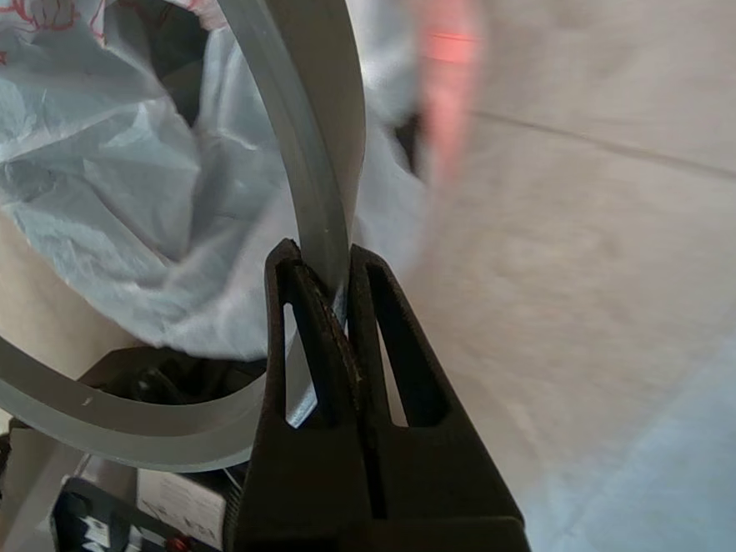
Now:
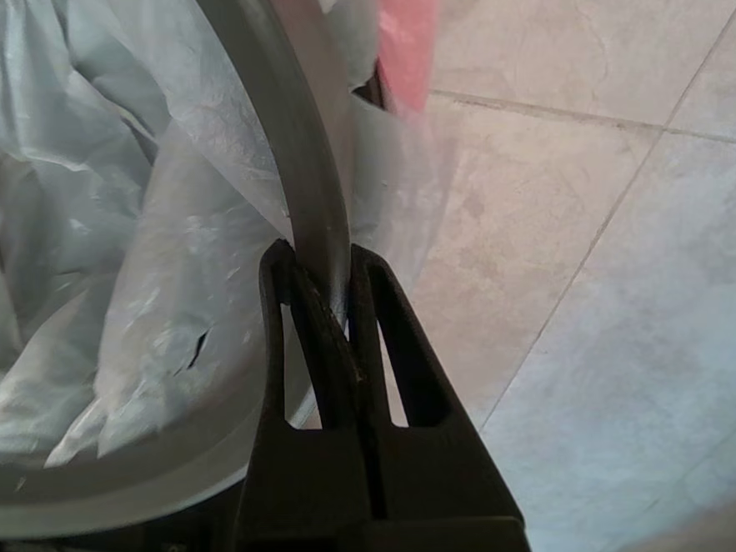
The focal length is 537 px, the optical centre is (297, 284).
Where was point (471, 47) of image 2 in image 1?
[617, 100]
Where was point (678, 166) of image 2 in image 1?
out of view
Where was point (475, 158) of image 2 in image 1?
[614, 201]
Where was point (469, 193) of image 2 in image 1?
[605, 235]
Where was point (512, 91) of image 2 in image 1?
[655, 143]
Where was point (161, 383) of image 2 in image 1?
hidden
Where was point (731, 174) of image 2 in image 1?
out of view
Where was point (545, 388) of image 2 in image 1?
[677, 459]
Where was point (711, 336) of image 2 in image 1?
out of view
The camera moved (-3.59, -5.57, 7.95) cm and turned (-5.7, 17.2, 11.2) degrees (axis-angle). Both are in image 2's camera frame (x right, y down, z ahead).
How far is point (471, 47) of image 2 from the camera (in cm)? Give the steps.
Match in image 1: (617, 100)
Lens distortion: small
With the camera's turn undone = (617, 100) rotated by (5.7, -17.2, -11.2) degrees = (394, 22)
Parallax in x = 394 - 471 = -77 px
Pixels from centre = 394 - 297 = 97 px
Depth = (focal length * move right - pixels from centre * move ahead) / parallax = (537 * (-3.59) - 97 * 7.95) / (-77) = (-1927.83 - 771.15) / (-77) = -2698.98 / (-77) = 35.1 cm
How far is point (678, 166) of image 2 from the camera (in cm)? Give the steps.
Match in image 1: out of view, so can't triangulate
Depth: about 41.6 cm
